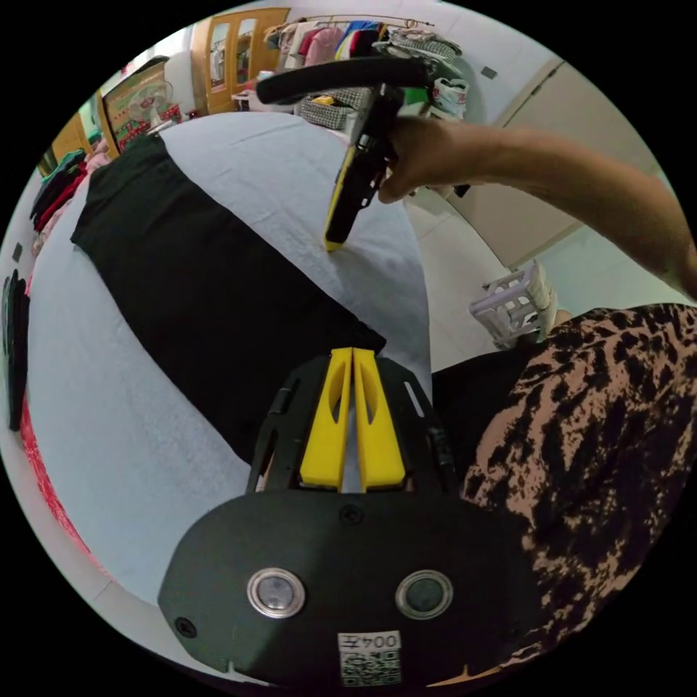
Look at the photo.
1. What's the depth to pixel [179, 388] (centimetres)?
18.7 centimetres
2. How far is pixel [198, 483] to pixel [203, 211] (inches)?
15.7 inches
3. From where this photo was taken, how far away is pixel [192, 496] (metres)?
0.170 metres
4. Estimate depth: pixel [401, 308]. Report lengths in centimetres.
29.6 centimetres
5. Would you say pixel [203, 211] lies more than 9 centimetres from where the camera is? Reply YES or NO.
YES
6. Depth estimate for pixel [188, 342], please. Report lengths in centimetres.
19.8 centimetres
